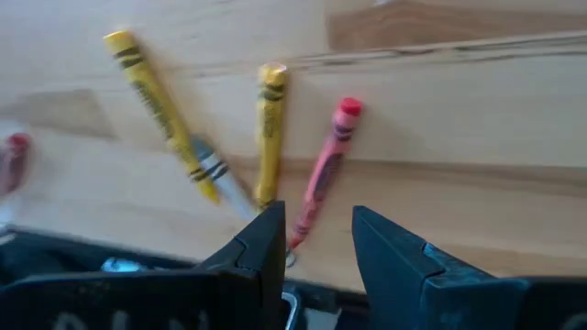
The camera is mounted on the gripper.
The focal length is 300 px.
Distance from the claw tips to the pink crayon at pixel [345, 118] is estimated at 3.6cm.
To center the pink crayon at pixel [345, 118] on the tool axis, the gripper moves 0.7cm to the right and 3.3cm up.
